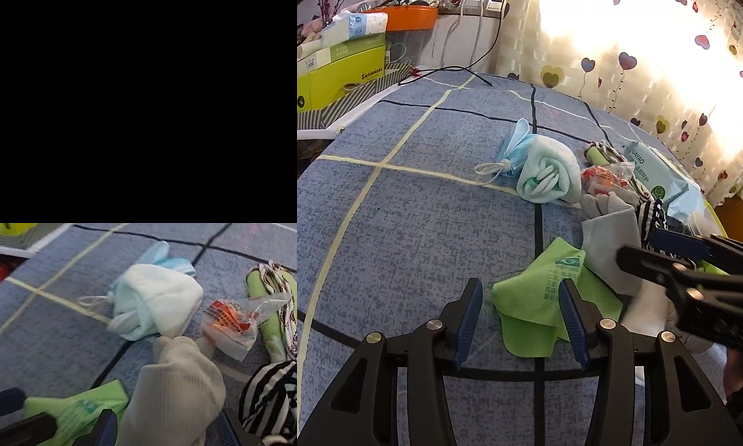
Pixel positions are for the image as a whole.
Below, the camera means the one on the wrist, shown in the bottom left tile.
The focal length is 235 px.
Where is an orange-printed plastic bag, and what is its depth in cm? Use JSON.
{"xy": [228, 323], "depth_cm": 16.1}
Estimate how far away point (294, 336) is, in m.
0.152
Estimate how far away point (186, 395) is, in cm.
12.8
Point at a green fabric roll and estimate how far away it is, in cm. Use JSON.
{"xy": [285, 319], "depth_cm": 15.8}
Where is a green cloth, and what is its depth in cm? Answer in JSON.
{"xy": [75, 411], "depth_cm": 14.9}
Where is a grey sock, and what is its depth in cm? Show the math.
Pixel: (174, 392)
Endpoints: (132, 393), (205, 429)
Apparent size = √((205 − 132)² + (429 − 393)²) = 81 px
Physical size ≈ 4.8 cm
Depth = focal length × physical size / apparent size = 235 × 4.8 / 81 = 13.9 cm
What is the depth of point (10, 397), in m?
0.153
